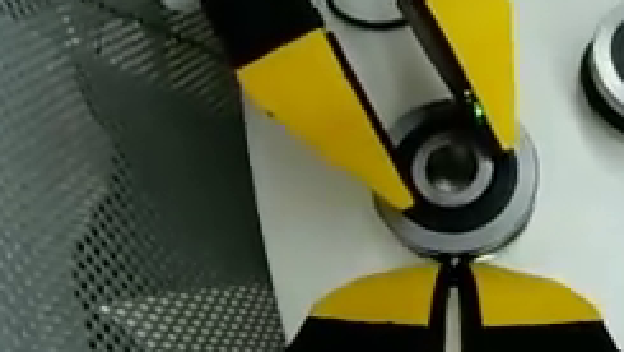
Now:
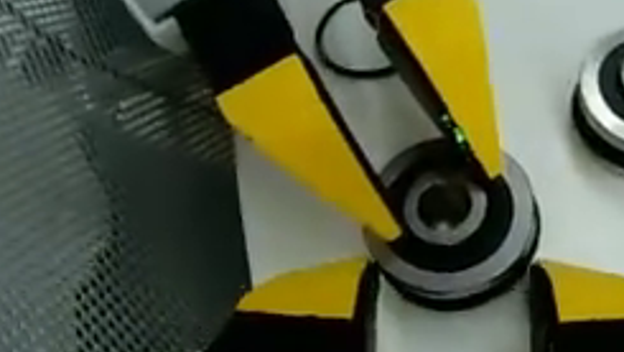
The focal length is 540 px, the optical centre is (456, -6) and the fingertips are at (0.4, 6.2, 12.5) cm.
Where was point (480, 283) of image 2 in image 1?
[480, 245]
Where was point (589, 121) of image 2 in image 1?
[598, 87]
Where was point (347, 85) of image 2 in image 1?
[356, 40]
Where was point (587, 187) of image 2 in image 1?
[588, 151]
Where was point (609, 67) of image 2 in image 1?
[622, 37]
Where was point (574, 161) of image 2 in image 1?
[578, 124]
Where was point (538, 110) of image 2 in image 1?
[546, 69]
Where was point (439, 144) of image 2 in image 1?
[448, 105]
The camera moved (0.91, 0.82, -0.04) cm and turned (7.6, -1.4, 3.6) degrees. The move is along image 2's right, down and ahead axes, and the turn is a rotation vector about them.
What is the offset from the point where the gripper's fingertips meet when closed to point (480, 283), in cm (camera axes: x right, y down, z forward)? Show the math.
In image 1: (480, 245)
Lens distortion: too large to triangulate
Depth ≈ 10.9 cm
Right of the camera ≈ 0.5 cm
Down from the camera ≈ 6.5 cm
From the fingertips = (right, down, depth) − fingertips = (0.5, 6.5, 10.9) − (0.4, 6.2, 12.5) = (0.1, 0.3, -1.6) cm
Would the fingertips close on that exact spot? yes
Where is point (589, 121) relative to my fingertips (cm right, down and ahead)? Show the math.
In image 1: (598, 87)
Lens distortion: small
With the camera's turn undone = (598, 87) rotated by (-7.6, 1.4, -3.6) degrees = (625, 154)
Shift in x = 625 − 589 = 36 px
Pixels from centre = 625 − 456 = 169 px
Depth = (focal length × move right − pixels from centre × move ahead) / shift = (540 × 0.91 − 169 × (-0.04)) / 36 = (491.4 − (-6.76)) / 36 = 498.16 / 36 = 13.8 cm
Right of the camera ≈ 3.5 cm
Down from the camera ≈ 3.4 cm
From the fingertips = (right, down, depth) − fingertips = (3.5, 3.4, 13.8) − (0.4, 6.2, 12.5) = (3.1, -2.8, 1.3) cm
Would the fingertips close on that exact spot? no
